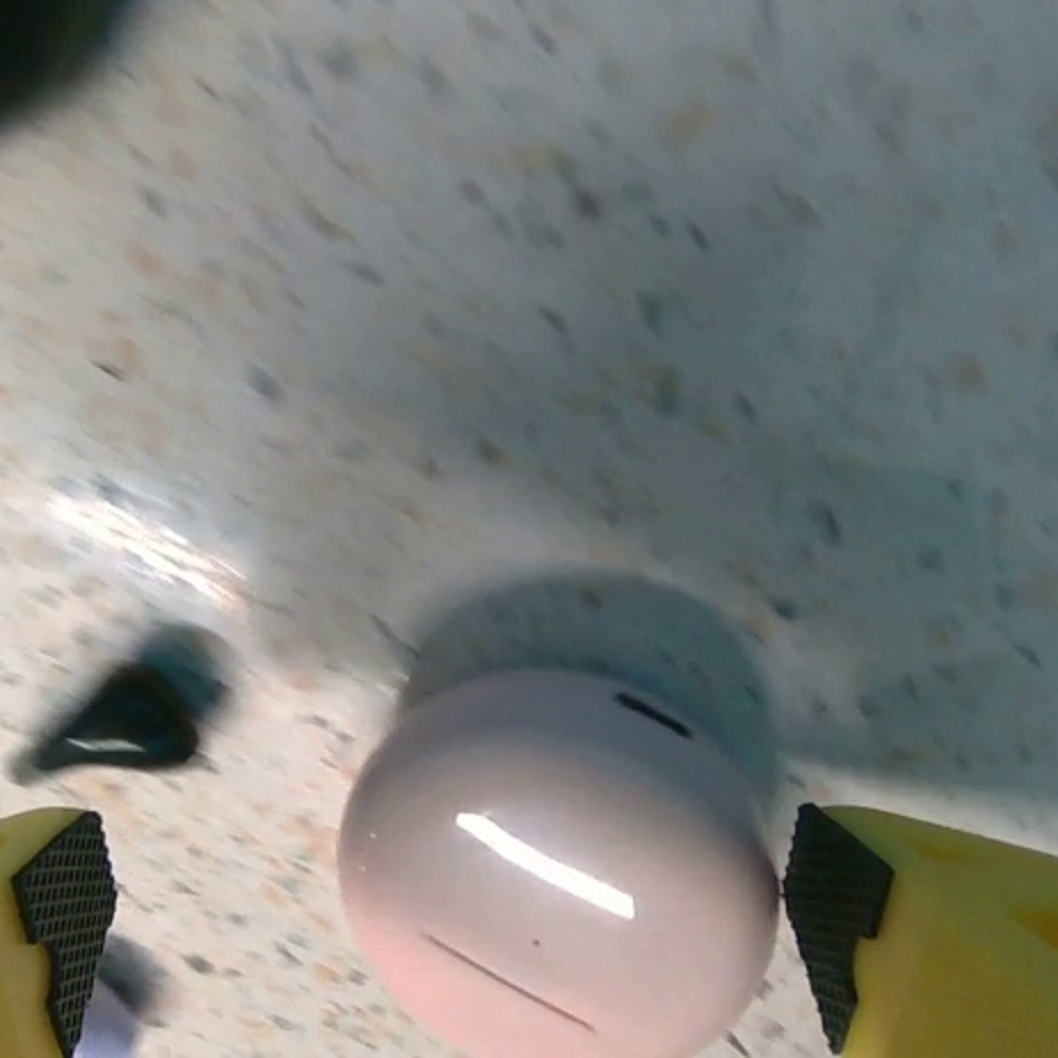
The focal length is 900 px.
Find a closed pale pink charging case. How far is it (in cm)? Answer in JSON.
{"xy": [558, 864], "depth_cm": 9.3}
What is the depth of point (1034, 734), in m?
0.097
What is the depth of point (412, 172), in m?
0.093
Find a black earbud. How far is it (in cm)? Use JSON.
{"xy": [124, 716], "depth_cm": 11.1}
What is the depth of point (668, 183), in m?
0.088
